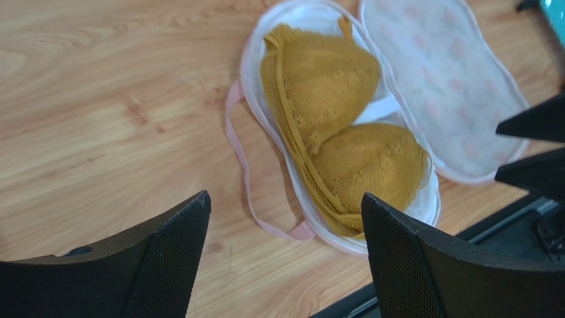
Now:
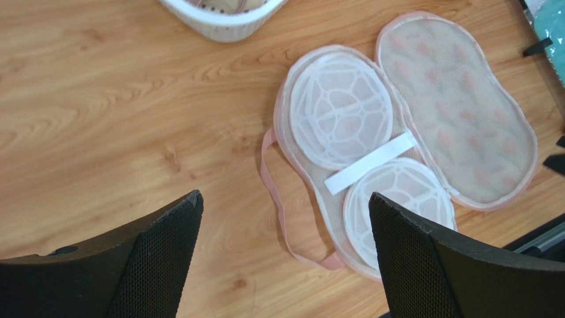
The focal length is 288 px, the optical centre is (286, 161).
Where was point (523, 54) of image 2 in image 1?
[517, 9]
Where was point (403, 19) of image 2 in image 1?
out of view
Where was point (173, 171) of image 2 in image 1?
[138, 124]
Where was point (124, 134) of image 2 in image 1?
[82, 82]
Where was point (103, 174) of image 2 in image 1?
[57, 125]
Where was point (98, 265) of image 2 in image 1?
on the gripper
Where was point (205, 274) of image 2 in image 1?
hidden
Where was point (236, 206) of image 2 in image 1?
[209, 162]
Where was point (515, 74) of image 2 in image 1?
[510, 30]
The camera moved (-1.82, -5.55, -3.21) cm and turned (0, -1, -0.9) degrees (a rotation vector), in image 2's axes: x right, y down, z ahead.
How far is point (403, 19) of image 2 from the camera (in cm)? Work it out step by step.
Match in image 1: out of view, so can't triangulate
Depth by eye ≈ 42.5 cm
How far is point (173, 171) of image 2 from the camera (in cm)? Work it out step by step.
Match in image 1: (138, 124)
Lens distortion: small
Without the rotation = (138, 124) rotated by (0, 1, 0.9) degrees = (145, 122)
Shift in y = 122 - 171 = -49 px
Pixels from centre = 122 - 161 = -39 px
Depth = (focal length × move down - pixels from centre × move ahead) / shift = (288 × (-5.55) - (-39) × (-3.21)) / (-49) = (-1598.4 - 125.19) / (-49) = -1723.59 / (-49) = 35.2 cm
